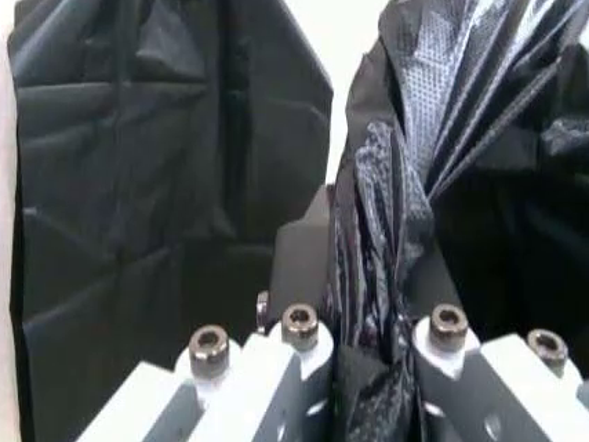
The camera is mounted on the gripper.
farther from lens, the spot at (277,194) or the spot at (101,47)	the spot at (277,194)
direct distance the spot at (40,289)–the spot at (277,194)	22 centimetres
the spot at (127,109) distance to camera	35 centimetres
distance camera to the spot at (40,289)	32 centimetres
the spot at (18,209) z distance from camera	30 centimetres
